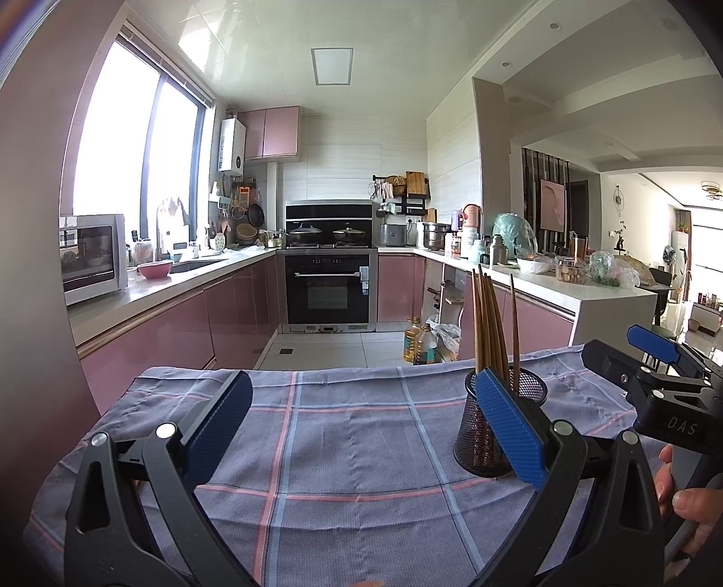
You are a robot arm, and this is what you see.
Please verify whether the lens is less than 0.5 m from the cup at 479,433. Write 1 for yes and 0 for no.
1
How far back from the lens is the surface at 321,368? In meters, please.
1.955
